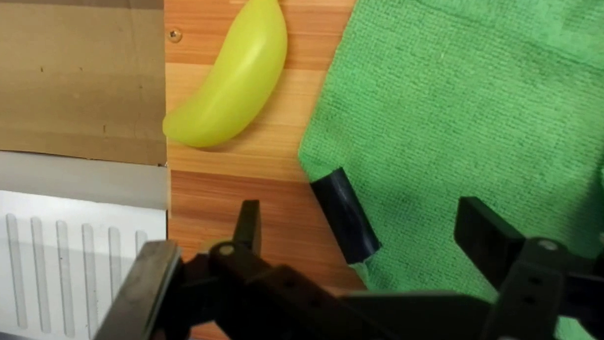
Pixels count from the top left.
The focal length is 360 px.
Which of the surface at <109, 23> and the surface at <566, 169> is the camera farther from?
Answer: the surface at <109, 23>
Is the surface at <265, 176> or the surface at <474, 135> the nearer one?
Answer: the surface at <474, 135>
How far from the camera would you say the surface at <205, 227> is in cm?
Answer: 21.5 centimeters
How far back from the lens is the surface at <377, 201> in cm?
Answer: 18.3 centimeters
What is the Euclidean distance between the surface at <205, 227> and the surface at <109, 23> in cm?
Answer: 19.8 centimeters
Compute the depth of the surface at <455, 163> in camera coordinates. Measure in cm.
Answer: 17.3 centimeters
